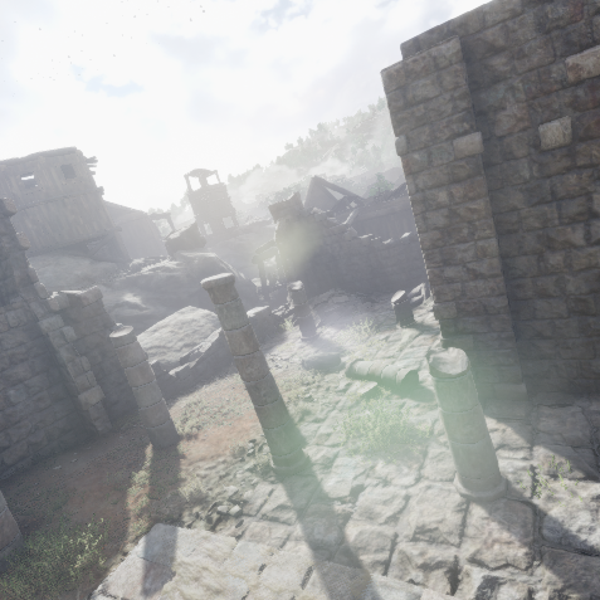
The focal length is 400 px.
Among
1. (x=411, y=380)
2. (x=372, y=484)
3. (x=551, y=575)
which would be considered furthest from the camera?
(x=411, y=380)

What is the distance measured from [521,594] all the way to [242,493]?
15.3 feet

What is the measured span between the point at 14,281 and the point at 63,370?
249cm

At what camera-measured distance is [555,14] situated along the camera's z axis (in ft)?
19.1

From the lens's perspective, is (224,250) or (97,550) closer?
(97,550)

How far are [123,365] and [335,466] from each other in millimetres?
5153

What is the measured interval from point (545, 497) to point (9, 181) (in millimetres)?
30632

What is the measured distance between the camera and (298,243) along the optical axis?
20.2 metres

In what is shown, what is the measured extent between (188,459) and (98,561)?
263 cm

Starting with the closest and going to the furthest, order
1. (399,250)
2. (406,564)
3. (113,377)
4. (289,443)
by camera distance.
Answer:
(406,564) → (289,443) → (113,377) → (399,250)

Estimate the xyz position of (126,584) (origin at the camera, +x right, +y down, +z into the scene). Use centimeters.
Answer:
(-255, 418, 603)

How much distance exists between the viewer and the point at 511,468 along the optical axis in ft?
20.5

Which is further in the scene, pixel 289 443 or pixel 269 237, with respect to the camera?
pixel 269 237

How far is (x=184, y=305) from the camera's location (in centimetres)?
2320

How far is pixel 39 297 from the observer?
33.2 feet

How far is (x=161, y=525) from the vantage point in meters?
6.93

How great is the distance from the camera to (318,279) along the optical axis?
20.6 m

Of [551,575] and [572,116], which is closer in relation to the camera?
[551,575]

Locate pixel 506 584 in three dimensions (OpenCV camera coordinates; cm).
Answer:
(234, 321, 463)

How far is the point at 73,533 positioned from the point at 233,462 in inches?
118

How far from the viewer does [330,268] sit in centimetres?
2014

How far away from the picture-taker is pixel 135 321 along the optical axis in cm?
2074

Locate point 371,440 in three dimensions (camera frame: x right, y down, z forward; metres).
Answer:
(1.34, 2.62, 7.56)
